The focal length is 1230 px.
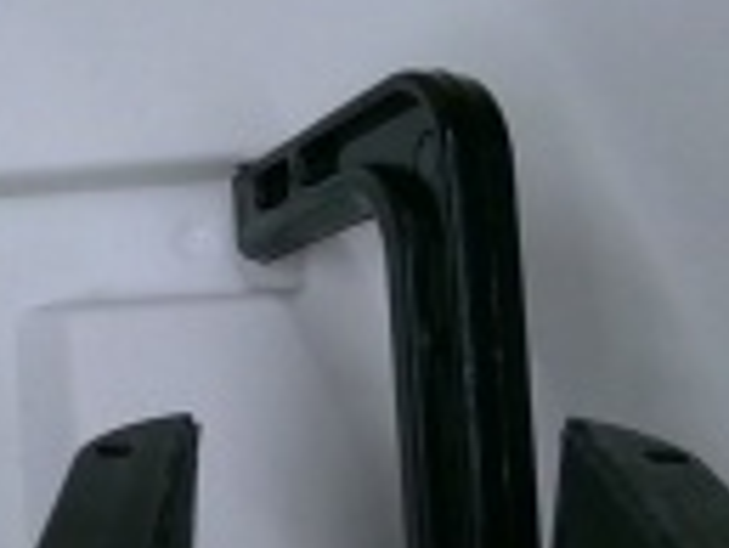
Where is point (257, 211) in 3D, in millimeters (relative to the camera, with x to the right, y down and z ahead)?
(-12, -7, 136)

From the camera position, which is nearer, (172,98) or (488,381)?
(488,381)

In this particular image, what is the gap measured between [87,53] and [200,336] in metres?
0.035

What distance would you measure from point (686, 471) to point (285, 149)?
0.178 ft

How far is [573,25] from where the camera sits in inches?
5.79

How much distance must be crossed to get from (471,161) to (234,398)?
6.6 centimetres

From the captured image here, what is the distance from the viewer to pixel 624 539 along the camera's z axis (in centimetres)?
8.3

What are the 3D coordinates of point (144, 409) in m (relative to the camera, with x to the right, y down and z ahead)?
(-0.026, 0.016, 0.140)

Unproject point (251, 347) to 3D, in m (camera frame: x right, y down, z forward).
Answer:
(-0.013, 0.009, 0.141)

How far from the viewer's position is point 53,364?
0.461 feet

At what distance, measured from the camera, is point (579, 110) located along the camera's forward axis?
0.146 m

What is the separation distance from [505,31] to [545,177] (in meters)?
0.017

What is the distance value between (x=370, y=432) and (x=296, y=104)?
1.52 inches

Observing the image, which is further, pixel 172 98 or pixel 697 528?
pixel 172 98

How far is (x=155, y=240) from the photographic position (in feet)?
0.469

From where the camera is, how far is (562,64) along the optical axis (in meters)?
0.147

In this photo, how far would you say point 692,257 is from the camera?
14.5 centimetres

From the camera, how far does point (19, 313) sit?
0.141 metres

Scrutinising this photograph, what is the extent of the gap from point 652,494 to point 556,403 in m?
0.057

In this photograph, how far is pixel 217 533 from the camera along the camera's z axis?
0.139 m
